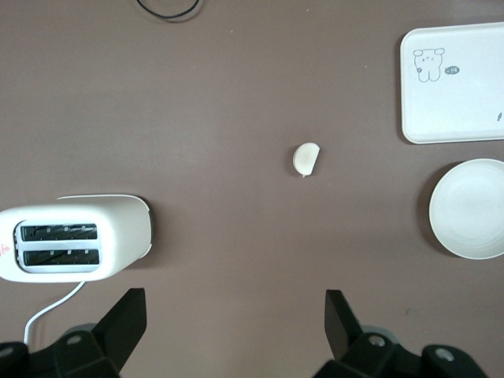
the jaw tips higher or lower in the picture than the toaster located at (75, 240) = Lower.
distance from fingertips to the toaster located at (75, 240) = 44.3 cm.
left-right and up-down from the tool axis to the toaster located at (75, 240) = Left by 28.6 cm / down by 4.7 cm.
